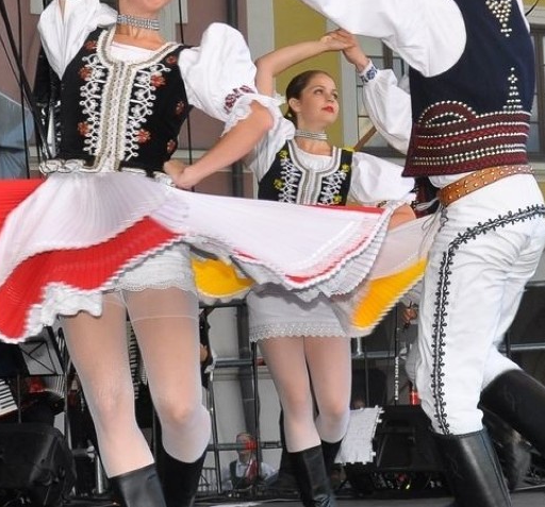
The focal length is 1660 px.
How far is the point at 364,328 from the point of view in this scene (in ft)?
18.3

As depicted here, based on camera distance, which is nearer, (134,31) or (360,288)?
(134,31)

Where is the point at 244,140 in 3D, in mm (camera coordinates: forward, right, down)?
(4084, -70, -279)

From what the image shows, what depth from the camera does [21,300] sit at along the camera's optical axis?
12.5 feet

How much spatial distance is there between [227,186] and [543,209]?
12.3 metres

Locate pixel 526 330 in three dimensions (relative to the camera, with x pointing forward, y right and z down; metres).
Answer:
(19.06, 2.91, 0.88)

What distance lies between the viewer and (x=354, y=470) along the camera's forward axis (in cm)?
834

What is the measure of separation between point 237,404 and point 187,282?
12543mm

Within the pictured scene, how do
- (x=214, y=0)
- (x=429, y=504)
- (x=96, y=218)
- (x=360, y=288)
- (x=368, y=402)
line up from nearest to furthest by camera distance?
1. (x=96, y=218)
2. (x=360, y=288)
3. (x=429, y=504)
4. (x=368, y=402)
5. (x=214, y=0)

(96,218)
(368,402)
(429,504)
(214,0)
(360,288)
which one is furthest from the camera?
(214,0)

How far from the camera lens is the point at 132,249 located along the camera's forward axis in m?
3.80

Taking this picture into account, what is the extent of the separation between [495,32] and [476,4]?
0.28 feet

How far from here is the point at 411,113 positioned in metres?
4.56

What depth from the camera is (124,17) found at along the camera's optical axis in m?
4.23

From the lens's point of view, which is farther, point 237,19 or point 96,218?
point 237,19

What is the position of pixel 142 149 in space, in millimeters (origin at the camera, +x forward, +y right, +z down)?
(4091, -323, -258)

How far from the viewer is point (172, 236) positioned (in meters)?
3.81

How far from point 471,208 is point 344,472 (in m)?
4.82

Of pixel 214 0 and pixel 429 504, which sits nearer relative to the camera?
pixel 429 504

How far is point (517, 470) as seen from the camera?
304 inches

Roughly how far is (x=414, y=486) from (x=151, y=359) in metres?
4.51

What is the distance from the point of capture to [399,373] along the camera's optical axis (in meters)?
10.2

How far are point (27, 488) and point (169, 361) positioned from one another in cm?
456
